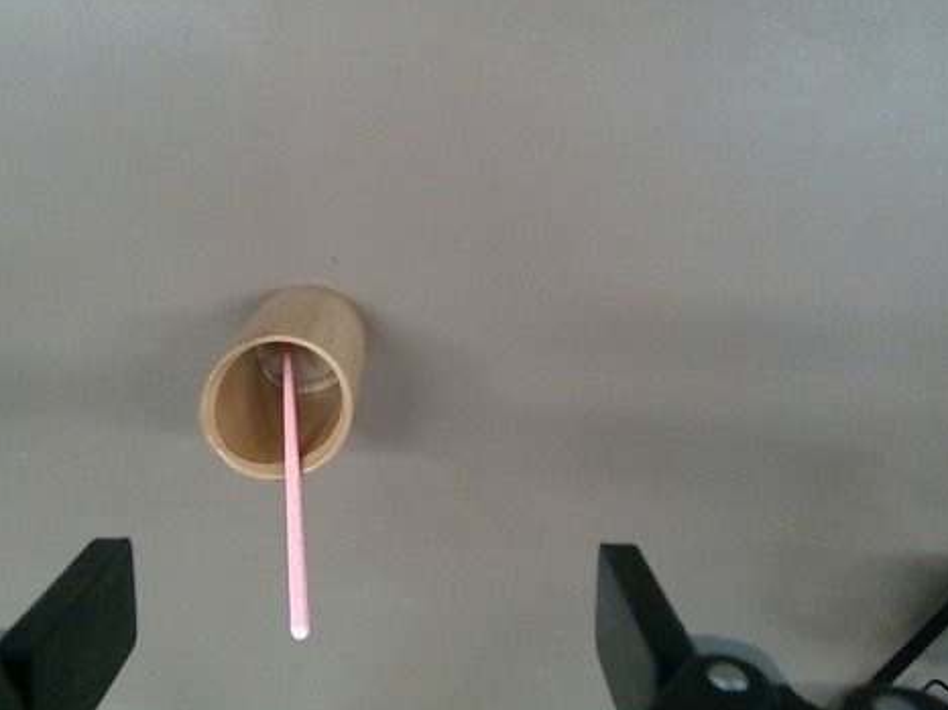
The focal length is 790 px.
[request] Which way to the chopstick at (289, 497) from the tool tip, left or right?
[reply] left
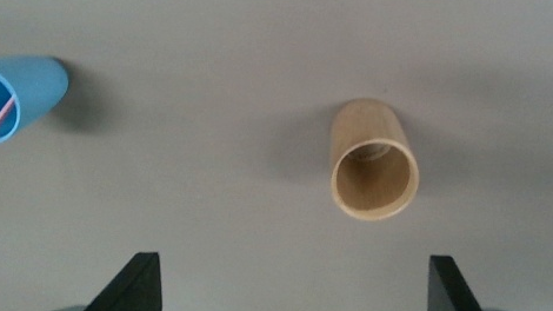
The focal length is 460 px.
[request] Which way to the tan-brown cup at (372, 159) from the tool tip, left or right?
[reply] right
